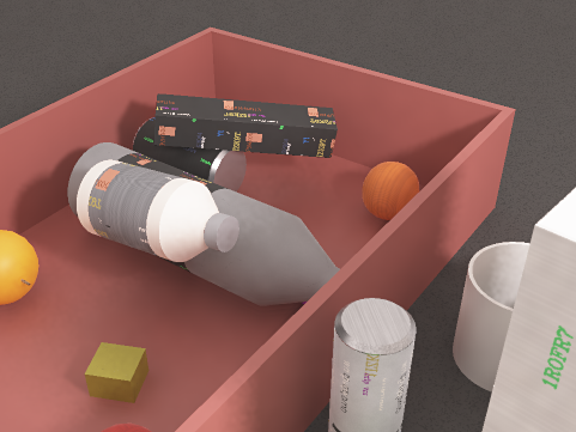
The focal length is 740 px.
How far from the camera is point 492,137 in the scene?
727mm

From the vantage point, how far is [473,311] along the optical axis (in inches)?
23.18

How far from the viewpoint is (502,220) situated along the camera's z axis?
0.81 meters

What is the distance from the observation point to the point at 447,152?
820mm

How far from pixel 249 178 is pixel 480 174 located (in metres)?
0.27

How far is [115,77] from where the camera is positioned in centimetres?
82.4

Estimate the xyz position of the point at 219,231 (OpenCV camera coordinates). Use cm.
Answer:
(-5.4, 1.2, 58.7)

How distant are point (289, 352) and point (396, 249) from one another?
0.509 feet

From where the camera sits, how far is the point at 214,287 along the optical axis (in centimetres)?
71.0

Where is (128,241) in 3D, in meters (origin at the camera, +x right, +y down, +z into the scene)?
(-0.135, 0.021, 0.623)

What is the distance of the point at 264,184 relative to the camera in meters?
0.86

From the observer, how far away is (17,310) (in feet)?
2.23

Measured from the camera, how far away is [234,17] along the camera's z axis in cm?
131.0

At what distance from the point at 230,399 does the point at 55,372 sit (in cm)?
23.5

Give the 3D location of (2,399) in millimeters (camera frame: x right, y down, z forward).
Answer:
(-234, 150, 593)
